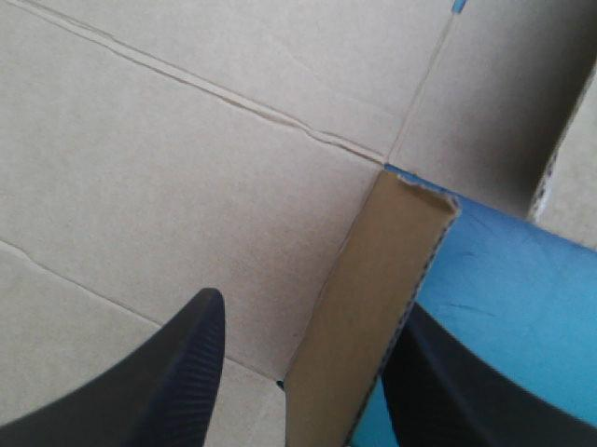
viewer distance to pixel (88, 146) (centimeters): 19.3
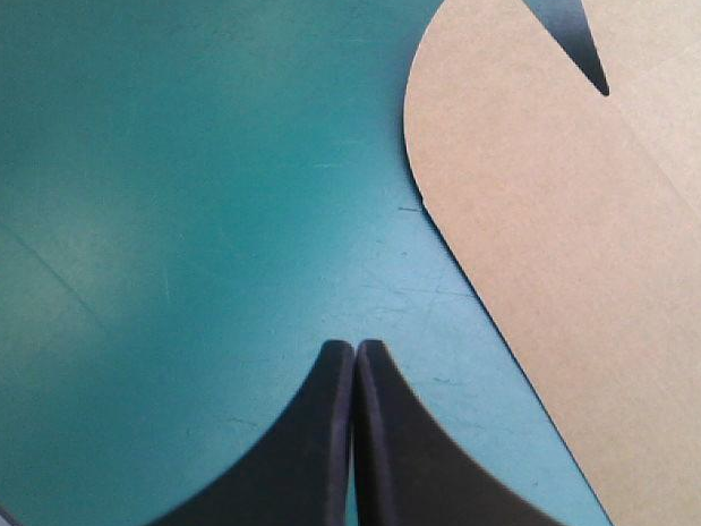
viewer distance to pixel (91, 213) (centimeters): 29.5
